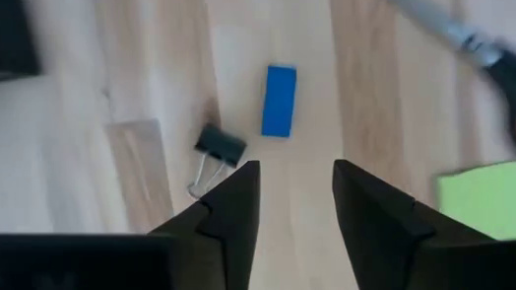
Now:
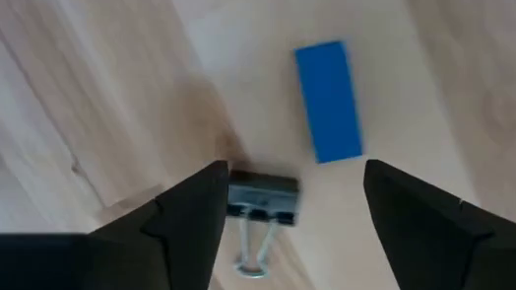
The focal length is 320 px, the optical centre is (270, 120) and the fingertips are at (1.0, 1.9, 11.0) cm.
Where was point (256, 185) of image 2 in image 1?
[219, 136]
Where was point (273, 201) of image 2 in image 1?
[226, 150]
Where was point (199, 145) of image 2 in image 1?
[192, 102]
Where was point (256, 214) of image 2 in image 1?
[214, 155]
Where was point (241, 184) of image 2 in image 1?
[212, 130]
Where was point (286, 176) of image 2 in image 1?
[238, 136]
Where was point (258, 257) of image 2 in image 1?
[205, 186]
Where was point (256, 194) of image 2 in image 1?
[217, 143]
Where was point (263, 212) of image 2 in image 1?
[219, 155]
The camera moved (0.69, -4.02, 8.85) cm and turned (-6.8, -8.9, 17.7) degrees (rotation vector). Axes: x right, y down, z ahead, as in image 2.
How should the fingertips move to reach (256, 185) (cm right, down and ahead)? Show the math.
Match in image 1: (219, 136)
Lens distortion: small
Without the rotation = (219, 136) rotated by (6.8, 8.9, -17.7) degrees = (270, 106)
Shift in y = 106 - 185 = -79 px
Pixels from centre = 106 - 120 = -14 px
Depth = (focal length * move down - pixels from centre * move ahead) / shift = (320 * (-4.02) - (-14) * 8.85) / (-79) = (-1286.4 - (-123.9)) / (-79) = -1162.5 / (-79) = 14.7 cm
Right of the camera = (x - centre x) * depth / focal length = (256 - 270) * 14.7 / 320 = -0.6 cm
Down from the camera = (y - centre y) * depth / focal length = (185 - 120) * 14.7 / 320 = 3.0 cm
From the fingertips = (right, down, depth) - fingertips = (-0.6, 3.0, 14.7) - (1.0, 1.9, 11.0) = (-1.6, 1.1, 3.7) cm
Would closing now pinch that exact spot? no
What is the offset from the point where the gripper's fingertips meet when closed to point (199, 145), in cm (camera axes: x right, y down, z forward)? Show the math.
Match in image 1: (192, 102)
Lens distortion: small
Without the rotation = (192, 102) rotated by (6.8, 8.9, -17.7) degrees = (234, 82)
Shift in y = 82 - 145 = -63 px
Pixels from centre = 82 - 120 = -38 px
Depth = (focal length * move down - pixels from centre * move ahead) / shift = (320 * (-4.02) - (-38) * 8.85) / (-63) = (-1286.4 - (-336.3)) / (-63) = -950.1 / (-63) = 15.1 cm
Right of the camera = (x - centre x) * depth / focal length = (199 - 270) * 15.1 / 320 = -3.4 cm
Down from the camera = (y - centre y) * depth / focal length = (145 - 120) * 15.1 / 320 = 1.2 cm
From the fingertips = (right, down, depth) - fingertips = (-3.4, 1.2, 15.1) - (1.0, 1.9, 11.0) = (-4.4, -0.7, 4.1) cm
Would closing now pinch that exact spot? no
